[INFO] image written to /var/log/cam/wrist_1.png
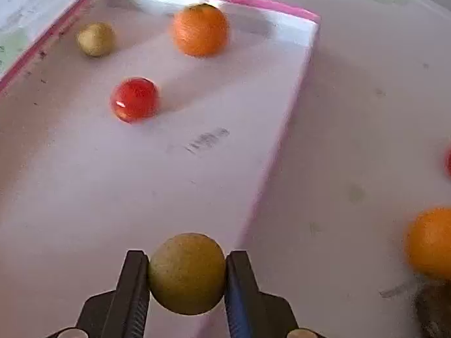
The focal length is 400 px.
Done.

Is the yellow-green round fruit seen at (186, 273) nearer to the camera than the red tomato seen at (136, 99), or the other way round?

It looks like the yellow-green round fruit is nearer.

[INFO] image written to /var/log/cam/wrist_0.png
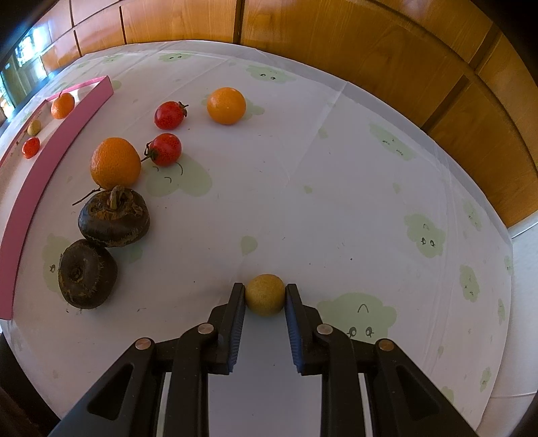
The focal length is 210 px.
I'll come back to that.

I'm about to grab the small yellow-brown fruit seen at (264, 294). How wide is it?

roughly 2.2 cm

